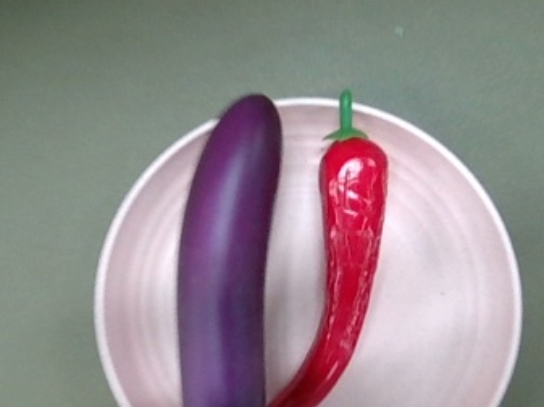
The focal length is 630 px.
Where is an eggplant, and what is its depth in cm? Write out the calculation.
Location: (225, 309)
Endpoints: (182, 376), (266, 378)
Size in the image = √((266 - 182)² + (378 - 376)²) = 84 px
Real size ≈ 3.6 cm
Distance = focal length × real size / size in the image = 630 × 3.6 / 84 = 27.0 cm
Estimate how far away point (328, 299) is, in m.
0.300
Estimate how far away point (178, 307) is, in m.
0.266
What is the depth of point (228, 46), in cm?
30.8
